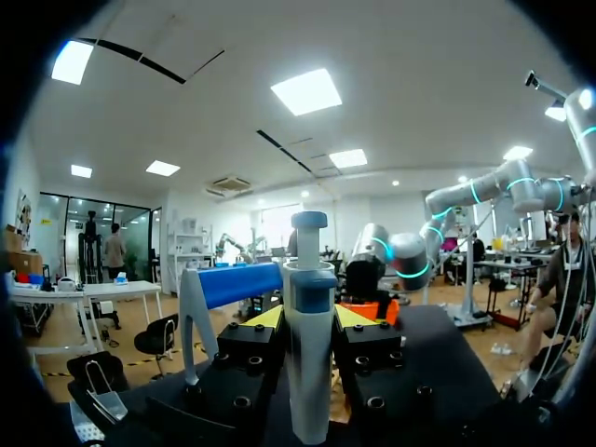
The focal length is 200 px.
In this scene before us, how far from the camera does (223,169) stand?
3.478m

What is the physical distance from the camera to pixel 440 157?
3.056 m

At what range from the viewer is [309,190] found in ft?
16.172

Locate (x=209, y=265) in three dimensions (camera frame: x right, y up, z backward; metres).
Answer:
(-2.526, -0.839, -4.590)

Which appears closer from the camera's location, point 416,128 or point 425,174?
point 416,128

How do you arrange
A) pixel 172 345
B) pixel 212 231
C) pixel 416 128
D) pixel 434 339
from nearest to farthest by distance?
1. pixel 434 339
2. pixel 172 345
3. pixel 416 128
4. pixel 212 231

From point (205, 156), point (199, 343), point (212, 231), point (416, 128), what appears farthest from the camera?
point (212, 231)

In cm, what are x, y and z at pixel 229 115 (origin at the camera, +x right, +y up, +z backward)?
(-95.3, 143.4, -197.3)

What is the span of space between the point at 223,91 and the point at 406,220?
5.135 m

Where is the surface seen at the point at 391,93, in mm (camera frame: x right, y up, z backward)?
(936, 1559, -1653)

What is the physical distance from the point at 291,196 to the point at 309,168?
1649mm

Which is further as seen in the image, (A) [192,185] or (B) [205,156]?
(A) [192,185]

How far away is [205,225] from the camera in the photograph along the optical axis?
4821 millimetres

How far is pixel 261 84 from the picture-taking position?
1.541 metres

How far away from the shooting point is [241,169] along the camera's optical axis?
3.554 metres

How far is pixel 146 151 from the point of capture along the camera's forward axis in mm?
2202

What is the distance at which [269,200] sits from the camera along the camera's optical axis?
5630 millimetres

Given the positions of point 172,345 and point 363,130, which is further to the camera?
point 363,130

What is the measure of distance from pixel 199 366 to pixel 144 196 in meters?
5.949

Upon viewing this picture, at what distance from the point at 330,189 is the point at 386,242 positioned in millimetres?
4572

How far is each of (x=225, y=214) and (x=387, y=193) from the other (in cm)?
474.1

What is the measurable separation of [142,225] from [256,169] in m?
3.955

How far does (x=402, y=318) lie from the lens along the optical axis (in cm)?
68.1
